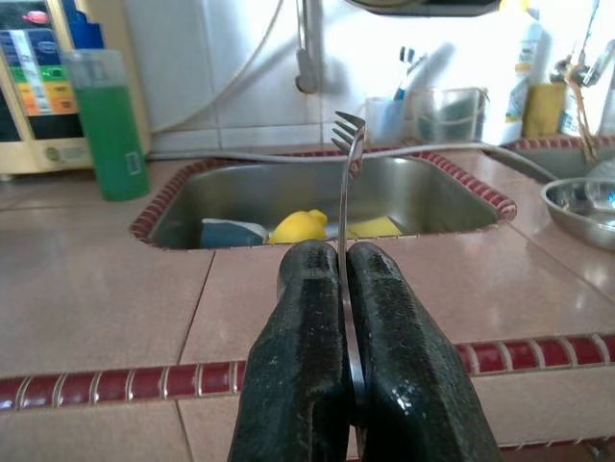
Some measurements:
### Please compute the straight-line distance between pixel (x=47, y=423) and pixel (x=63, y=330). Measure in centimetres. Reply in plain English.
From pixel (x=47, y=423) to pixel (x=63, y=330) it is 6.2 centimetres.

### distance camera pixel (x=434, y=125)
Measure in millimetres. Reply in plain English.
The camera is separated from pixel (x=434, y=125) by 628 millimetres.

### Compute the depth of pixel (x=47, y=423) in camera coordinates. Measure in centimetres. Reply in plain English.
The estimated depth of pixel (x=47, y=423) from the camera is 21.9 centimetres.

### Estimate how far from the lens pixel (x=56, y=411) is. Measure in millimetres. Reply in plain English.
From the viewpoint of this photo, pixel (x=56, y=411) is 216 millimetres away.

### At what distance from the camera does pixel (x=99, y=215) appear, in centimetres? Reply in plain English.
From the viewpoint of this photo, pixel (x=99, y=215) is 44.9 centimetres away.

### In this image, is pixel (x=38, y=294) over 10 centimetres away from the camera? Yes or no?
yes

